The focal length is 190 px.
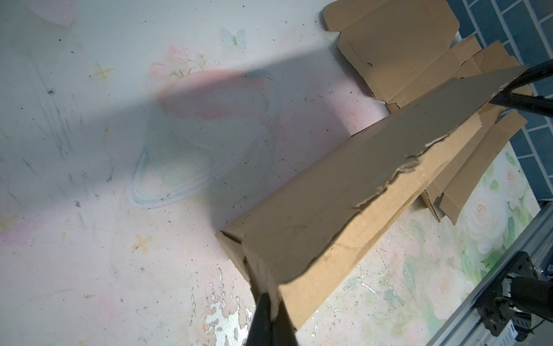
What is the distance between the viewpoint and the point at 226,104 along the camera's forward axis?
0.302m

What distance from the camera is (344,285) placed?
0.319 metres

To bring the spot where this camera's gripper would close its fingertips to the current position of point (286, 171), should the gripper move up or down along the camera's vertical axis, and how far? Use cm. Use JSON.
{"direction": "up", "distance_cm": 7.7}

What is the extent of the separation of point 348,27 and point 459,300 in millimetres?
557

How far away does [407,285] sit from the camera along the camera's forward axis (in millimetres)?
355

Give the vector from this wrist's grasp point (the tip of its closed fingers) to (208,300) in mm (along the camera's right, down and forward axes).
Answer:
(-81, 89, 167)

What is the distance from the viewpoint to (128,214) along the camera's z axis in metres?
0.248

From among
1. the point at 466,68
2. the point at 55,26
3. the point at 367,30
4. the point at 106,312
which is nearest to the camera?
the point at 106,312

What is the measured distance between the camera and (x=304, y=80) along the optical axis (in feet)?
1.140

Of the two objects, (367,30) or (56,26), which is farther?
(367,30)

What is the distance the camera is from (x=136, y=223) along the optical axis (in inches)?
9.83

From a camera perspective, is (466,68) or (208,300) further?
(466,68)

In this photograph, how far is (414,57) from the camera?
0.436 m

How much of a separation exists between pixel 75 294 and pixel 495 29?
3.229ft

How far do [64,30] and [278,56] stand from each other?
0.297m

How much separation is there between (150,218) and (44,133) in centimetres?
15.5

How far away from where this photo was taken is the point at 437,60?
1.500 ft

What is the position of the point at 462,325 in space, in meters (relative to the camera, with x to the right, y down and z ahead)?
(0.382, 0.249, 0.379)

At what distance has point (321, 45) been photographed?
0.368m

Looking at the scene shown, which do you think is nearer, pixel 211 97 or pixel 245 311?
pixel 245 311

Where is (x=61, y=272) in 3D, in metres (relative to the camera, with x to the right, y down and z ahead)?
(-0.241, 0.089, 0.223)

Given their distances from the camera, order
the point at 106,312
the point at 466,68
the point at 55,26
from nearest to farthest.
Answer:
the point at 106,312
the point at 55,26
the point at 466,68

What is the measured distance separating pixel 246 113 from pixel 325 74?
17.5 centimetres

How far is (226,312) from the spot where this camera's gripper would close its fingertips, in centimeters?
21.0

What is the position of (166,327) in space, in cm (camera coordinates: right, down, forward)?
(-13.0, 16.2, 24.5)

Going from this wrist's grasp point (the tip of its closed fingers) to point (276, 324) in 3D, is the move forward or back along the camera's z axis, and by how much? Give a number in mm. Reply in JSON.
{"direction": "back", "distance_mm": 22}

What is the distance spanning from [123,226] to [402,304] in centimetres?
46.1
